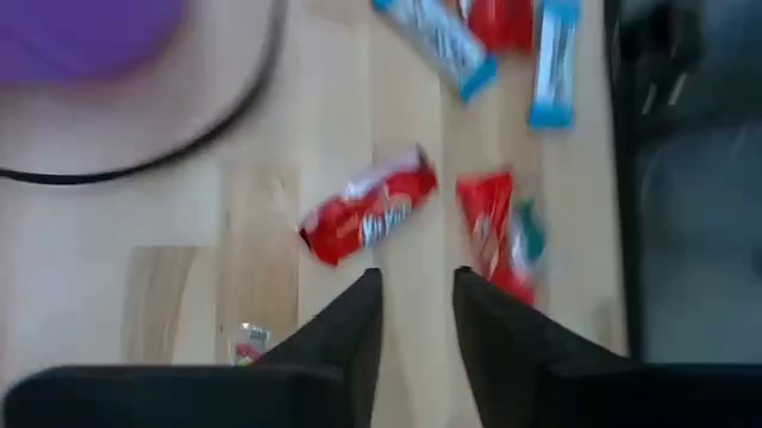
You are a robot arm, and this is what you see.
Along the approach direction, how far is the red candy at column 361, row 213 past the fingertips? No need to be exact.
The red candy at column 361, row 213 is 12 centimeters ahead.
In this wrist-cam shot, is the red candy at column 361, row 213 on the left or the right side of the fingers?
Left, judging by the image.
